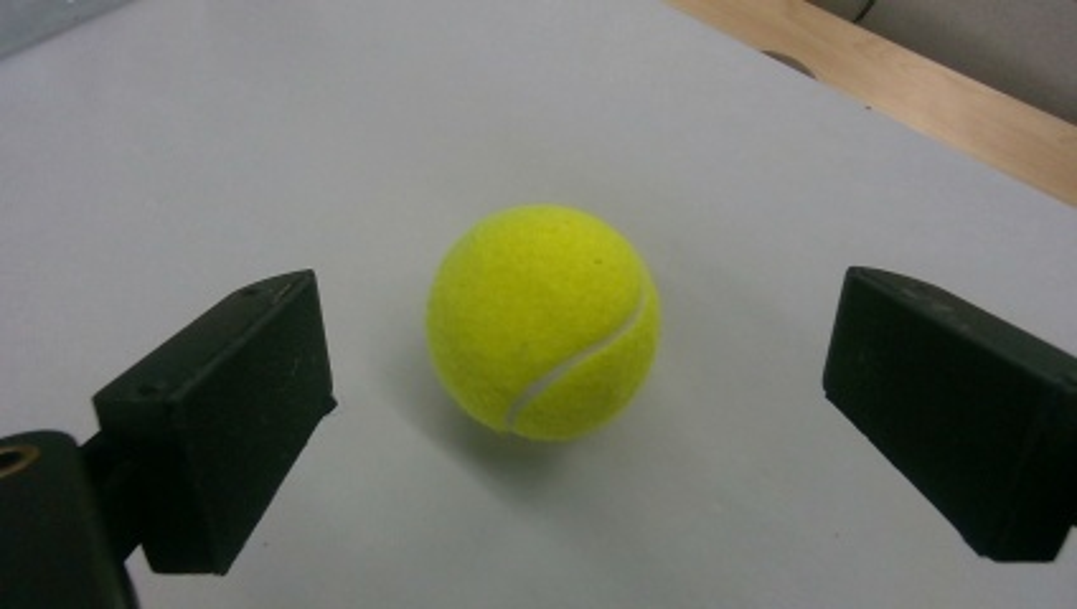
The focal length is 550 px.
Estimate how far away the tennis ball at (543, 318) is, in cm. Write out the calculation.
Physical size ~ 6.1 cm
Edge pixels: (515, 432), (571, 208)
Size in pixels = sqrt((571 - 515)**2 + (432 - 208)**2) = 231 px
Distance = focal length * physical size / size in pixels = 550 * 6.1 / 231 = 14.5 cm
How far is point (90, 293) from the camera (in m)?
0.189
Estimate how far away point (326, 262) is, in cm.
20.3
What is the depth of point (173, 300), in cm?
19.0
